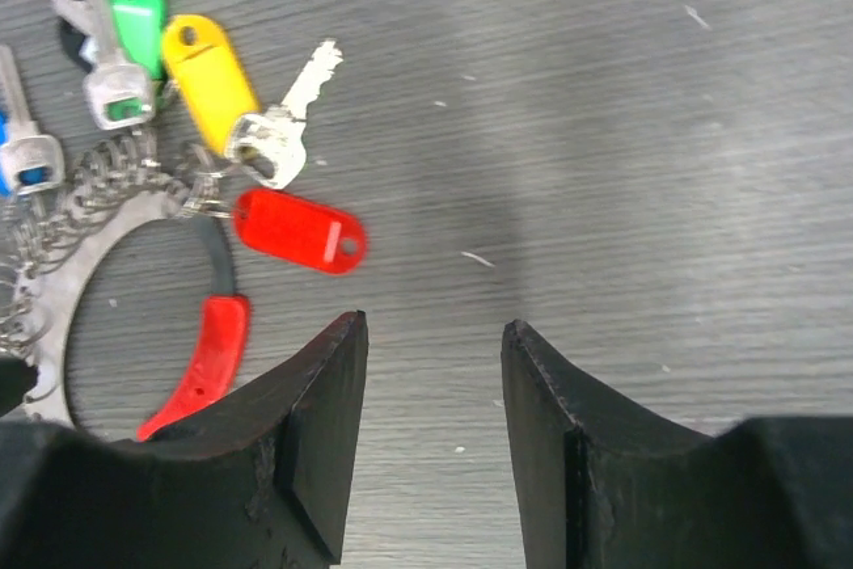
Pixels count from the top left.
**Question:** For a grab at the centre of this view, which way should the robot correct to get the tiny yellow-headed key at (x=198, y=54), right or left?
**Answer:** left

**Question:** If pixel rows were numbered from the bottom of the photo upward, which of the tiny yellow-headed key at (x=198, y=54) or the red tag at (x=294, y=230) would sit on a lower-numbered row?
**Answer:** the red tag

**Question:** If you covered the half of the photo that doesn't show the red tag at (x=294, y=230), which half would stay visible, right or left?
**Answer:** left

